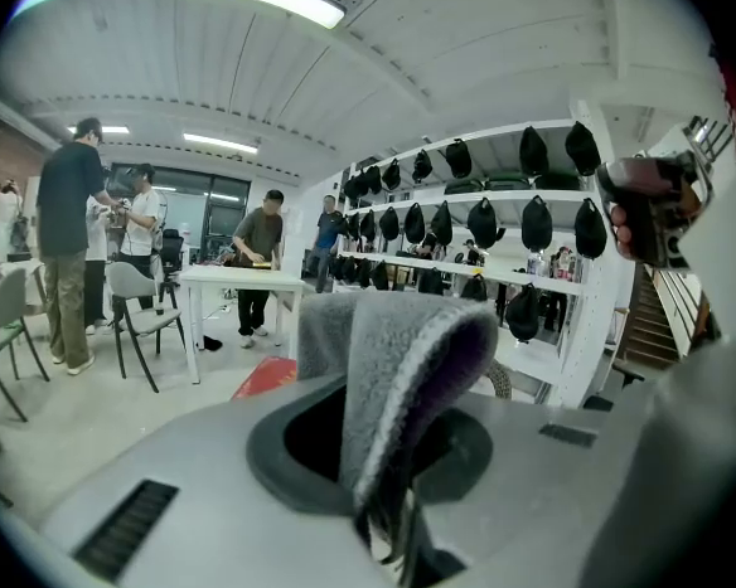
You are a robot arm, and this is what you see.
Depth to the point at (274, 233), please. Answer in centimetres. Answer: approximately 171.9 centimetres
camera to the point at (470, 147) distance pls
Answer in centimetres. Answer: approximately 100.0 centimetres
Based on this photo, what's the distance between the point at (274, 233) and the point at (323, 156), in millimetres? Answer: approximately 2154 millimetres
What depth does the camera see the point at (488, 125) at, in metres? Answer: approximately 1.522 metres
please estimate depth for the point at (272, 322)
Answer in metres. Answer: approximately 2.399 metres
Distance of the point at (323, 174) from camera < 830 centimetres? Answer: yes
